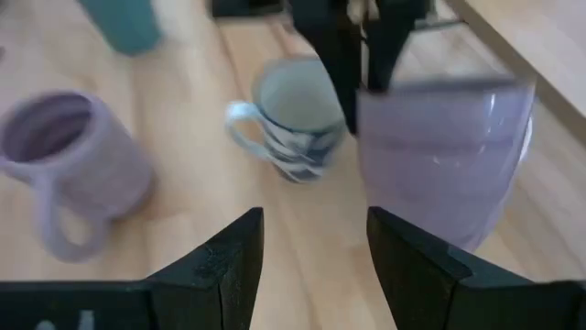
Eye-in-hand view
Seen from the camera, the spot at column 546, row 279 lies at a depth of 277 mm.
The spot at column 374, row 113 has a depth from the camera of 159 mm.
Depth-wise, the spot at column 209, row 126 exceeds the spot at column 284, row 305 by 99 mm.
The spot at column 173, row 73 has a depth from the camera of 406 mm.
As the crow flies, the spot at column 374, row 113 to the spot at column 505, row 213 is 249 mm.
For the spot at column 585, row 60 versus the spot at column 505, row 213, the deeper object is the spot at column 505, row 213.
